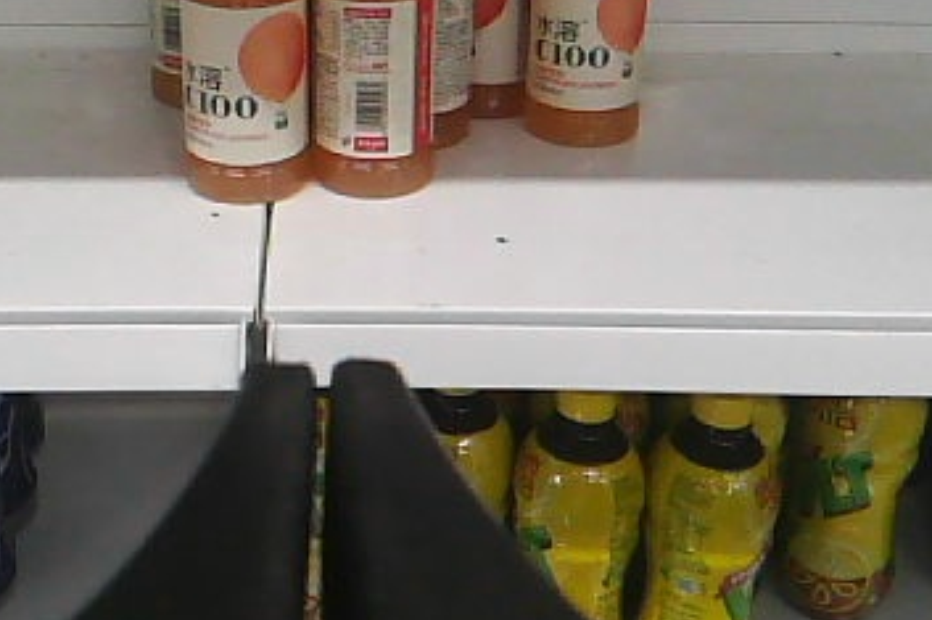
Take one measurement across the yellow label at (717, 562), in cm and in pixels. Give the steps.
Real size ≈ 5.2 cm
Opposite edges: (651, 552), (755, 569)
Size in pixels = √((755 - 651)² + (569 - 552)²) = 105 px
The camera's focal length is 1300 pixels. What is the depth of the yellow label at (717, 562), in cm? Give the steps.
Depth = focal length · real size / size in pixels = 1300 · 5.2 / 105 = 64.4 cm
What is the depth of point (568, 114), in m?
0.716
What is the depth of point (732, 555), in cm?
67.4
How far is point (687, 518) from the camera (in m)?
0.675
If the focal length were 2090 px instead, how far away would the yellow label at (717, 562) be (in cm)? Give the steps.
Depth = focal length · real size / size in pixels = 2090 · 5.2 / 105 = 103.5 cm
